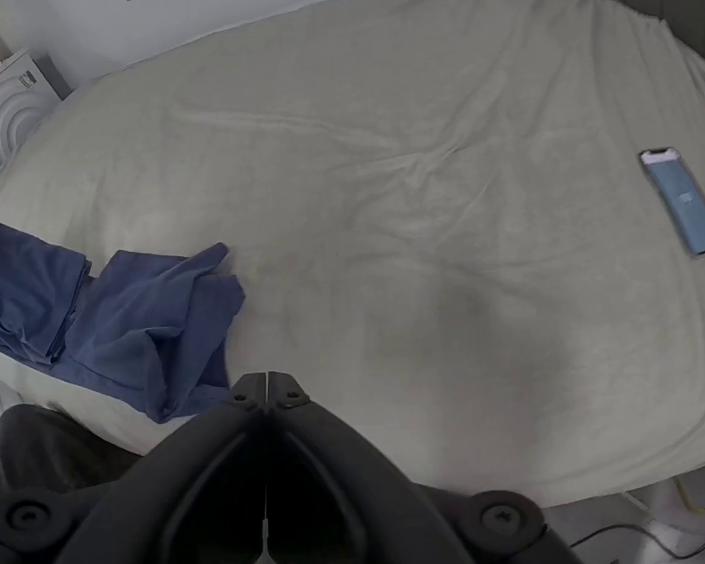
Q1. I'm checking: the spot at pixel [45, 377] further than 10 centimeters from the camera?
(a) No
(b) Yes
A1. b

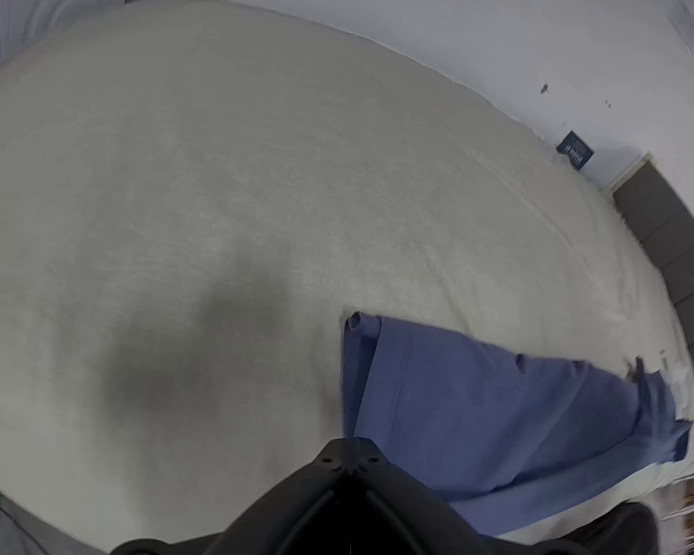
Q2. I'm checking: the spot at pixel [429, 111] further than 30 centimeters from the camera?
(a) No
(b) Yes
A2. b

